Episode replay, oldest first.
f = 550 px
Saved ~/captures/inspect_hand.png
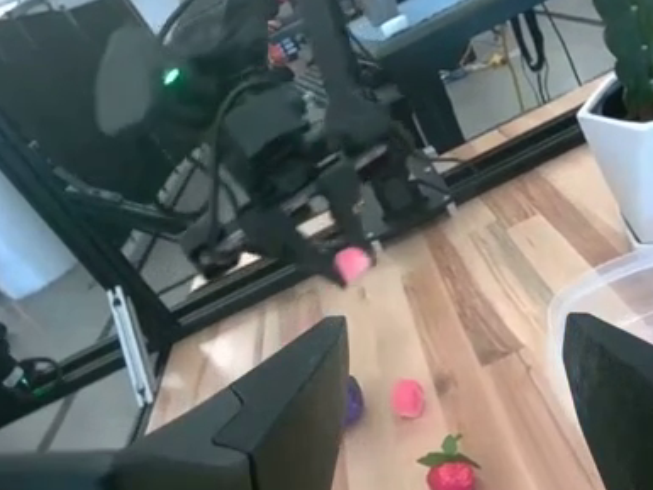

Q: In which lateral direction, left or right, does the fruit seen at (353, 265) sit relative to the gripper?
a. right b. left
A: b
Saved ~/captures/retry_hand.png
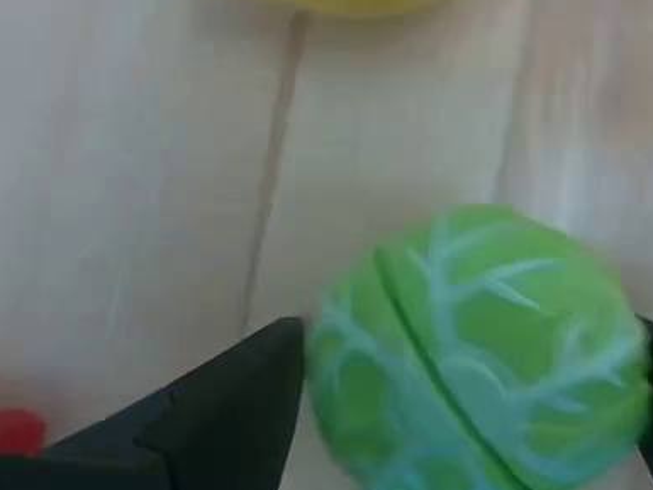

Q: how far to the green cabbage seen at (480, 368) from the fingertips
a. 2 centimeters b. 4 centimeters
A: b
